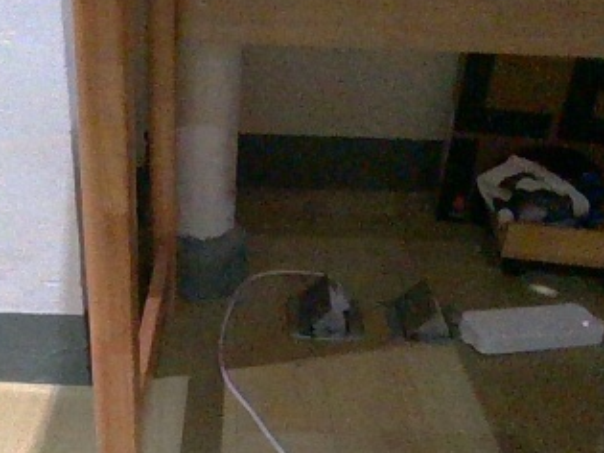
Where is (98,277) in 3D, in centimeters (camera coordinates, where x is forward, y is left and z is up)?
(58.4, 15.9, -4.0)

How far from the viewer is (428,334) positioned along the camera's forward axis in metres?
1.048

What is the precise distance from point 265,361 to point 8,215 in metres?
0.394

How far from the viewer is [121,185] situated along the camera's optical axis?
55.8 centimetres

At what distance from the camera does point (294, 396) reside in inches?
36.56

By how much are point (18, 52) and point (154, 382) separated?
0.426 metres

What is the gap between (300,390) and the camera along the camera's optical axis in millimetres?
940

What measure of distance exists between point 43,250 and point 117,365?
1.523 feet

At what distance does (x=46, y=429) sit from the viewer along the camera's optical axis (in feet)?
2.817

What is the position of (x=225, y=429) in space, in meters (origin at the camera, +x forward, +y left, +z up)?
(0.877, 0.090, -0.237)

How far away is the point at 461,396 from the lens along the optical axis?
956 mm

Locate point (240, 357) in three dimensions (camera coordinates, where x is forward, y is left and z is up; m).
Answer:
(0.979, 0.080, -0.170)

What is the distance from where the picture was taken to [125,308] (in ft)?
1.957

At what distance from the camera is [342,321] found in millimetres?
1045

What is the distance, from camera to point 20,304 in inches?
41.81
